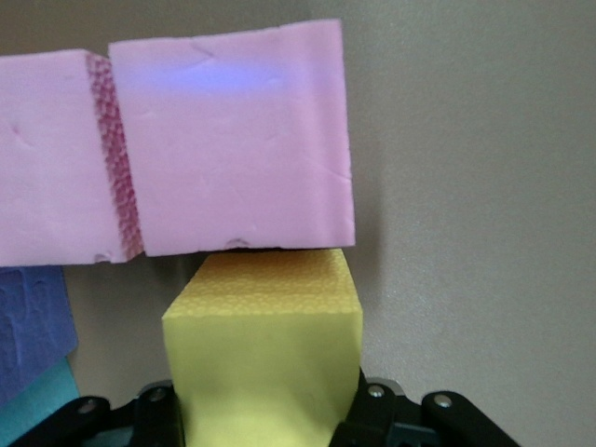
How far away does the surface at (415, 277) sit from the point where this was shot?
16.4 cm
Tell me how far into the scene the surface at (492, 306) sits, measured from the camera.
16.5 cm
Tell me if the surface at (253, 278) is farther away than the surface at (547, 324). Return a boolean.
false
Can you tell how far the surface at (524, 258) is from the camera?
16.0 cm
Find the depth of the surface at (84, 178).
10.0 cm
